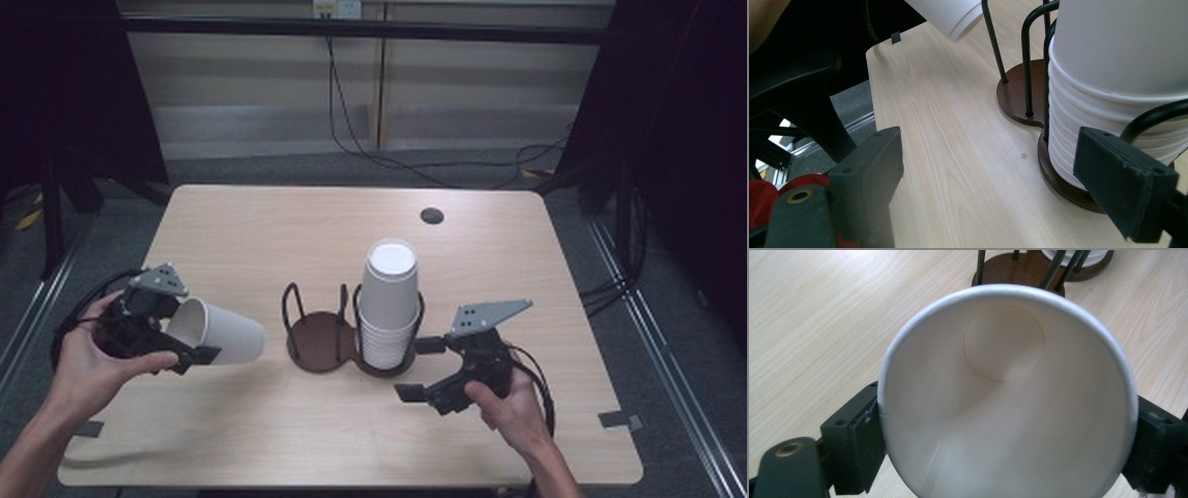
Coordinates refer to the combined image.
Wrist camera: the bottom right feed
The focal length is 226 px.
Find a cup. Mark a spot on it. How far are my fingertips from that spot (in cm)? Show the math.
Where the fingertips would meet: at (987, 388), depth ≈ 11.4 cm
Cup: at (1008, 405), depth ≈ 12.7 cm
Forward = object depth - fingertip depth = 12.7 - 11.4 = 1.3 cm
Right of the fingertips ≈ 1.3 cm
Down from the fingertips ≈ 1.0 cm
Distance = √(forward² + right² + down²) = √(1.3² + 1.3² + 1.0²) = 2.1 cm
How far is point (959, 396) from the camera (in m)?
0.12
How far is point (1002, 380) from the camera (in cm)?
14.8
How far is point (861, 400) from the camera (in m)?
0.07
